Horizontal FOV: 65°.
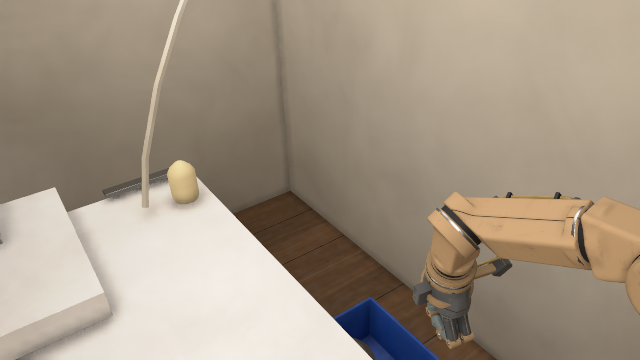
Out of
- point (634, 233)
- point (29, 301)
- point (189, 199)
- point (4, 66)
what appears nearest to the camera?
point (634, 233)

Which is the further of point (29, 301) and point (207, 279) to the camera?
point (207, 279)

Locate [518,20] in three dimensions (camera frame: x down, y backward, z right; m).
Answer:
(-0.412, -1.300, 0.513)

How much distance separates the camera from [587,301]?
1.414 metres

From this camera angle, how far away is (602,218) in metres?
0.407

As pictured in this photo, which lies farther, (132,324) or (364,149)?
(364,149)

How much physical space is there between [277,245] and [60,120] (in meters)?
1.075

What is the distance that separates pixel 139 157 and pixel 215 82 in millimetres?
472

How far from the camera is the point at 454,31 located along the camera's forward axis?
1.484m

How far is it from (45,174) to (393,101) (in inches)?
55.12

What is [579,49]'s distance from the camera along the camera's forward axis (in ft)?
3.914

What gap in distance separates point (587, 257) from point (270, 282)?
80.6 centimetres

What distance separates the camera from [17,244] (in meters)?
1.172

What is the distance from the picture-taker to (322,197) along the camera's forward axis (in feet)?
8.289

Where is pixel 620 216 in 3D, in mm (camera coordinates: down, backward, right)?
(30, -409, 244)

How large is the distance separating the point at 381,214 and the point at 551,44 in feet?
3.468

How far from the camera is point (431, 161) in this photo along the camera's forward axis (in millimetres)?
1760

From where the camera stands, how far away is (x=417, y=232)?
1.966 m

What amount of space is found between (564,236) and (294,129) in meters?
2.151

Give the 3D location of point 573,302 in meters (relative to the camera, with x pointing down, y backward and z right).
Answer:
(0.354, -1.456, 0.734)

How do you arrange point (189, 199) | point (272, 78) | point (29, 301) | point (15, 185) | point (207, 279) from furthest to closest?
point (272, 78) > point (15, 185) > point (189, 199) > point (207, 279) > point (29, 301)

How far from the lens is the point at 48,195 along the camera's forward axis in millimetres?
1346

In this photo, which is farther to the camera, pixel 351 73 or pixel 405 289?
pixel 405 289
